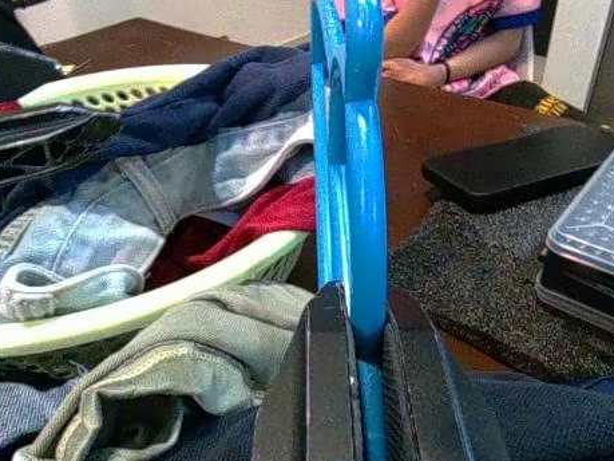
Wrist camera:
Length of the straight line joining pixel [119, 450] and pixel [64, 52]? Answer in centimeters.
Approximately 76.0 centimeters.
Pixel [119, 450] or pixel [435, 410]: which one is farther away from the camera?
Pixel [119, 450].
Are the camera and pixel [476, 173] separated by more than 20 centimeters?
Yes.
Work out how far pixel [530, 272] is from pixel [435, 410]. Answer in centimeters.
Approximately 26.0 centimeters.
Depth order question: does pixel [244, 379] come after pixel [577, 286] going away from the camera?
No.
Pixel [64, 52] is further than pixel [530, 272] by how much? Answer in centimeters.
Approximately 46.5 centimeters.
